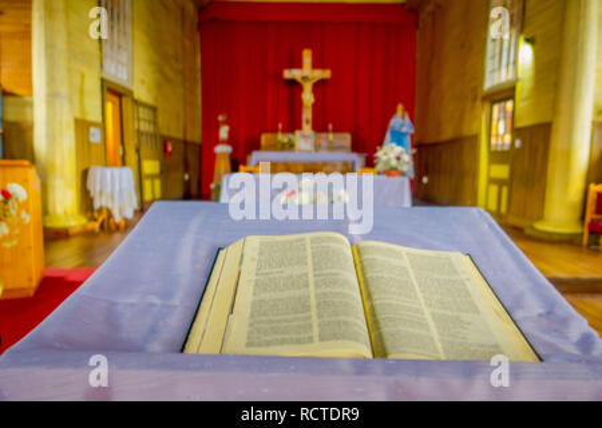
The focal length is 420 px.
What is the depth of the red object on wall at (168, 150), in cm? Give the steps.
Edges: (168, 139), (168, 158)
Real size ~ 34.3 cm
Apparent size = 158 - 139 = 19 px
Depth = focal length * real size / apparent size = 420 * 34.3 / 19 = 758.2 cm
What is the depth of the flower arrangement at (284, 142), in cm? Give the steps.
Edges: (277, 141), (294, 141)
Real size ~ 30.7 cm
Apparent size = 294 - 277 = 17 px
Depth = focal length * real size / apparent size = 420 * 30.7 / 17 = 758.5 cm
